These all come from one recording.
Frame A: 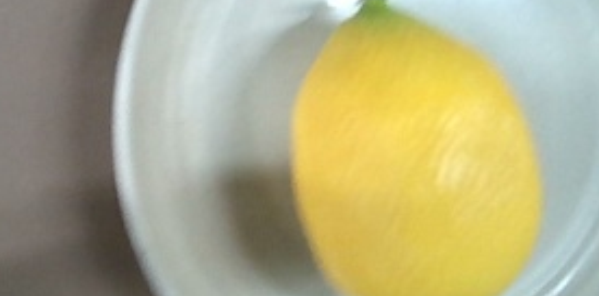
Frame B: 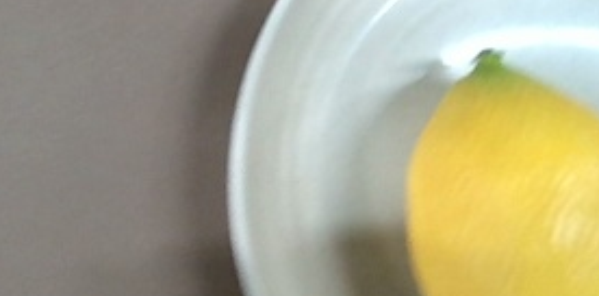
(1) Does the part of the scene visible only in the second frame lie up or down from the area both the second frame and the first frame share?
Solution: Up.
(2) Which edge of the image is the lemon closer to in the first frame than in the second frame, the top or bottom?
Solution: Top.
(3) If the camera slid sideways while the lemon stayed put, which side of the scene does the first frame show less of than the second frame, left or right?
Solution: Left.
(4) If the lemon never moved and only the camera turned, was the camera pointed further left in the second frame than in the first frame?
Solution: Yes.
